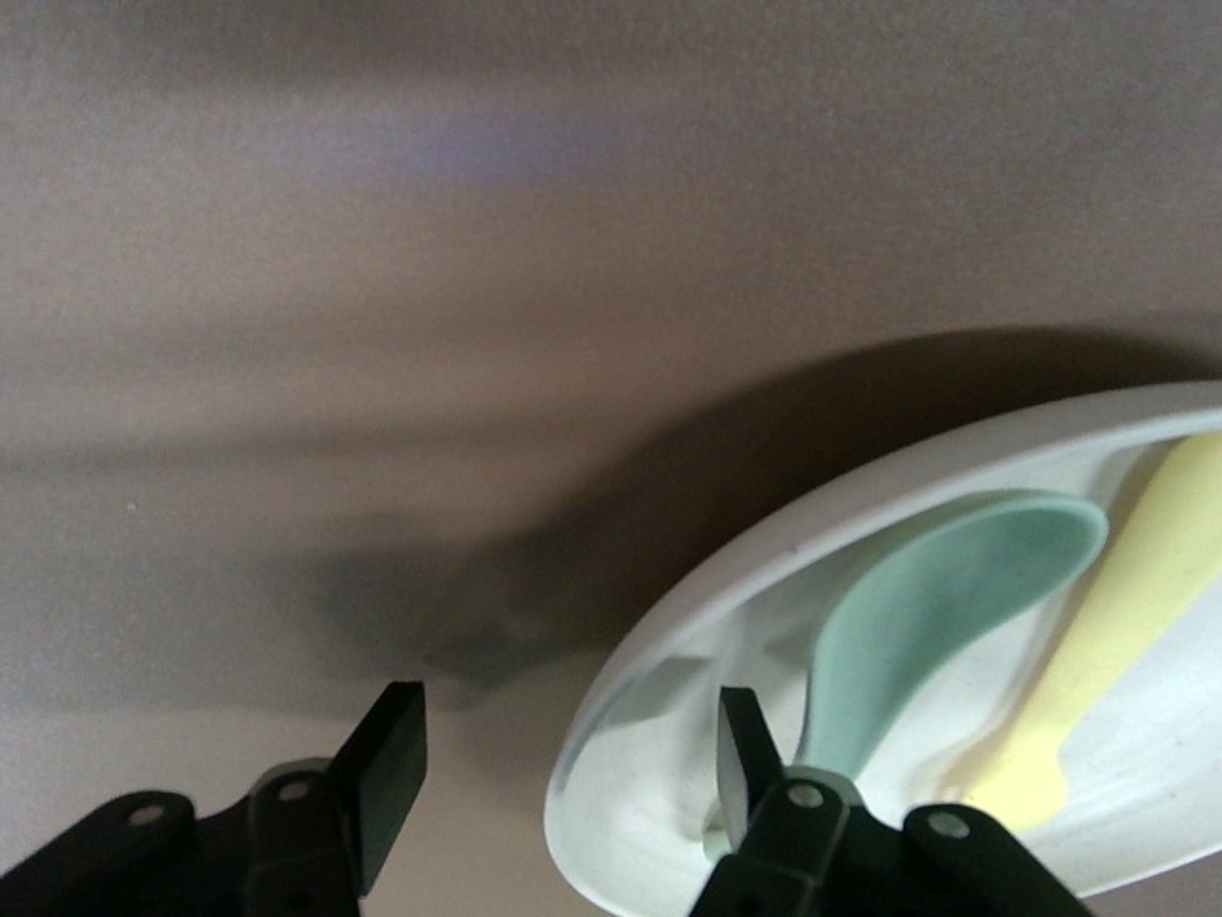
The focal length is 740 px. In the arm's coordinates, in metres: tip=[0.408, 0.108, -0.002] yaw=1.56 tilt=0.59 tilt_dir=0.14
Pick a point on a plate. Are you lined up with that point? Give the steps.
Plate: pixel (631, 820)
Where the gripper would land: (570, 746)
Error right in the image ≈ 0.013 m
Error up in the image ≈ -0.027 m
Image right, in the arm's axes = (cos(yaw), sin(yaw)) = (cos(1.56), sin(1.56)) = (0.011, 1.000)
Image up, in the arm's axes = (-sin(yaw), cos(yaw)) = (-1.000, 0.011)
Move = error right · image right + error up · image up = 0.013 · (0.011, 1.000) + (-0.027) · (-1.000, 0.011) = (0.027, 0.013) m
Target = tip + move = (0.408, 0.108) + (0.027, 0.013) = (0.435, 0.121) m
Distance to move = √(0.027² + 0.013²) = 0.030 m
Lined up (within 0.02 m)? 0.030 ≥ 0.02, so no
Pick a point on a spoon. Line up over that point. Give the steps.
Spoon: pixel (936, 581)
Where the gripper would land: (570, 746)
Error right in the image ≈ 0.066 m
Error up in the image ≈ 0.054 m
Image right, in the arm's axes = (cos(yaw), sin(yaw)) = (cos(1.56), sin(1.56)) = (0.011, 1.000)
Image up, in the arm's axes = (-sin(yaw), cos(yaw)) = (-1.000, 0.011)
Move = error right · image right + error up · image up = 0.066 · (0.011, 1.000) + 0.054 · (-1.000, 0.011) = (-0.053, 0.067) m
Target = tip + move = (0.408, 0.108) + (-0.053, 0.067) = (0.355, 0.175) m
Distance to move = √((-0.053)² + 0.067²) = 0.085 m
Lined up before the move (within 0.02 m)? 0.085 ≥ 0.02, so no
